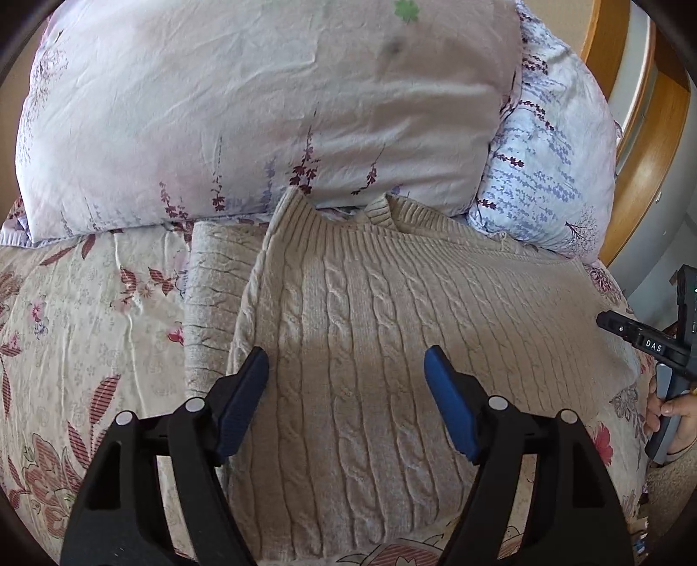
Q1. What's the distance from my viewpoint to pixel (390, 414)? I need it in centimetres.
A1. 11.4 cm

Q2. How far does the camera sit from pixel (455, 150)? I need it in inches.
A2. 8.7 in

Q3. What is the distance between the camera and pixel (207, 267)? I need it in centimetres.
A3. 14.3 cm

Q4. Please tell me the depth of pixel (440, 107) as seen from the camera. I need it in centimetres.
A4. 17.9 cm

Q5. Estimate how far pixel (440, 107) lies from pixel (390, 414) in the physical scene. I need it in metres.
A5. 0.227 m

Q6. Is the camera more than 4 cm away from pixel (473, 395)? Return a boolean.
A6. true

